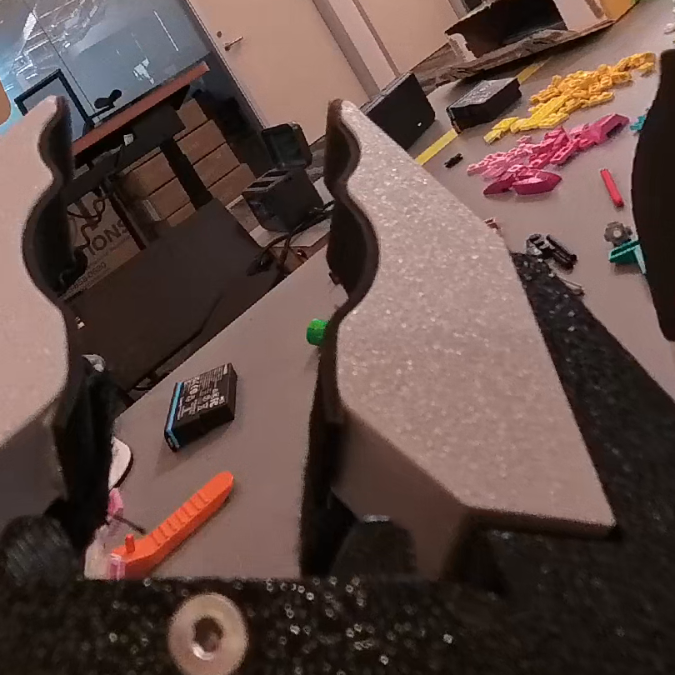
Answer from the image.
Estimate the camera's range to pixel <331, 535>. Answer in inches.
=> 11.1 inches
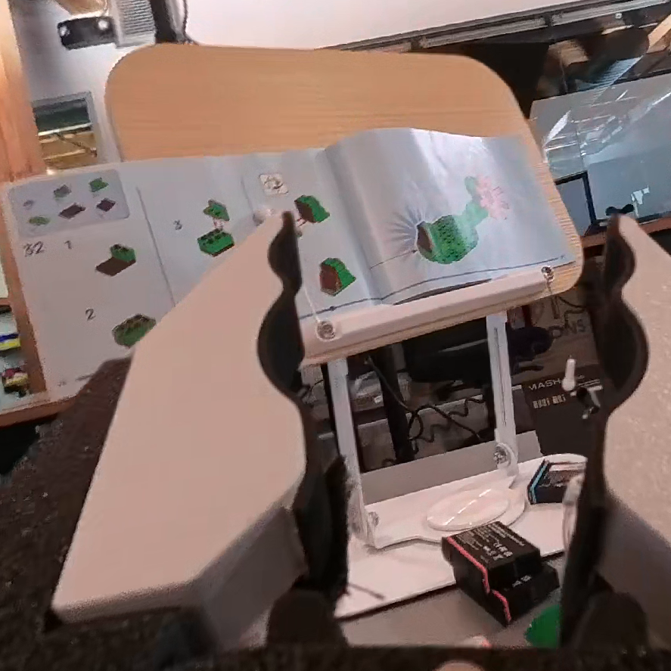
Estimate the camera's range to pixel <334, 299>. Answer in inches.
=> 15.6 inches
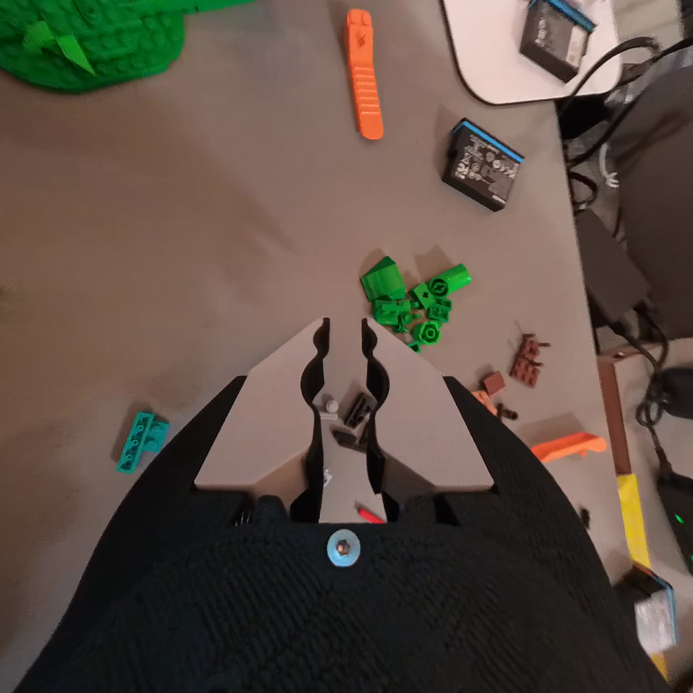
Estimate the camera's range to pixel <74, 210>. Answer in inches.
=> 5.9 inches
